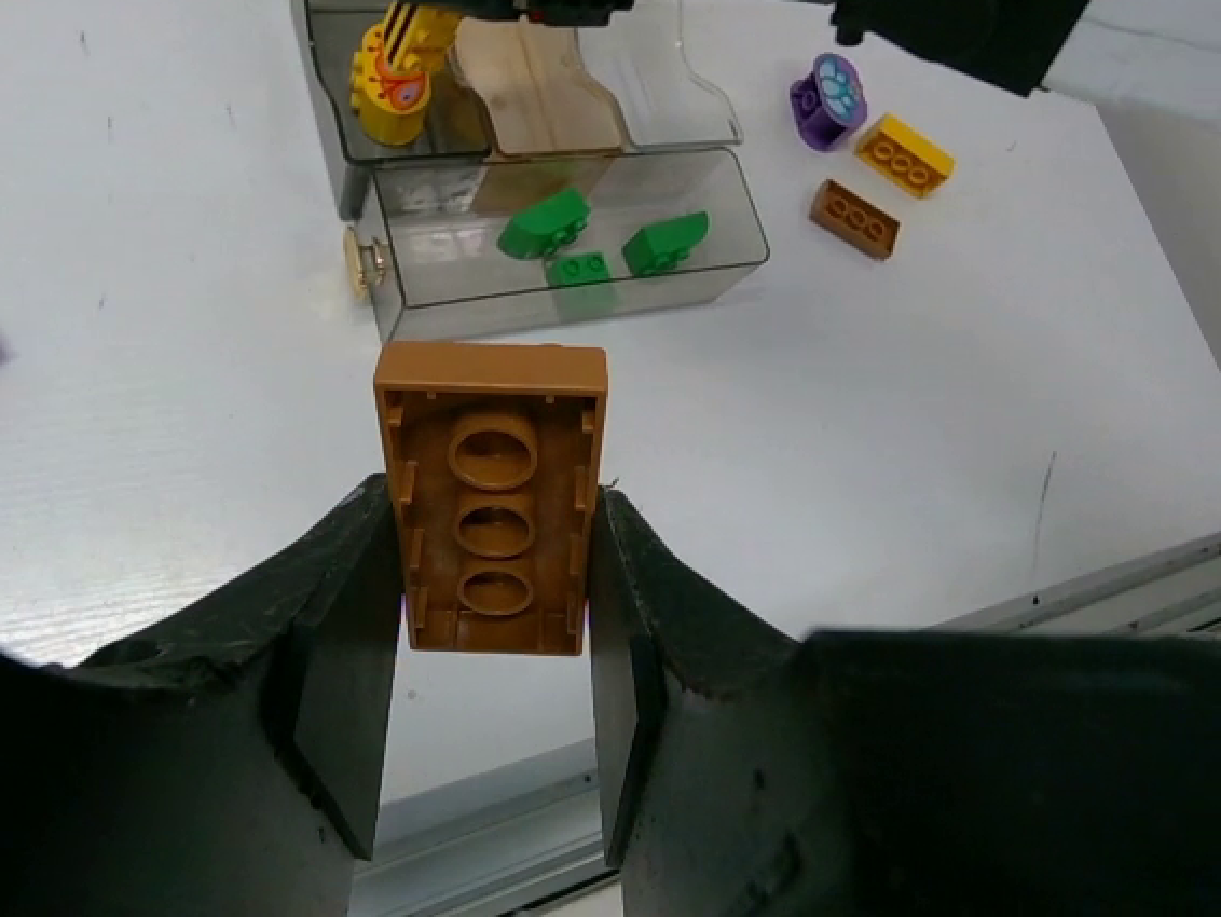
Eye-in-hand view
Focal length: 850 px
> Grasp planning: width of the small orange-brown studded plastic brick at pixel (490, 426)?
3.1 cm
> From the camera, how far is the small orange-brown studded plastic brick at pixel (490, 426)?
12.1 cm
